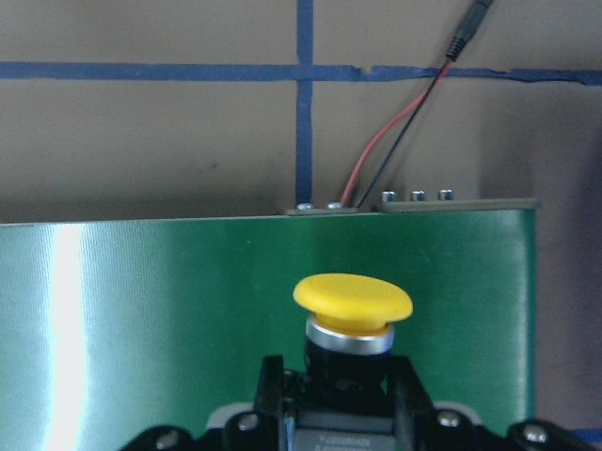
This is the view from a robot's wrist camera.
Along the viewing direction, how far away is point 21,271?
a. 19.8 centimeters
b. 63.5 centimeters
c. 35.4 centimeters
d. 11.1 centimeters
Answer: a
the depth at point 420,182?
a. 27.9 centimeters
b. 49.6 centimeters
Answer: a
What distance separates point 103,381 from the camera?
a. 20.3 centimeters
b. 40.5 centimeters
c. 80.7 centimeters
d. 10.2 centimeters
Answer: a
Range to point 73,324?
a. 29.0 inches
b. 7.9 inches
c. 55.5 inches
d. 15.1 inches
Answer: b
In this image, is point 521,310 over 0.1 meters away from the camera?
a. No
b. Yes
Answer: b
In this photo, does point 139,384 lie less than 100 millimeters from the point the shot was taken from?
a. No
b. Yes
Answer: a
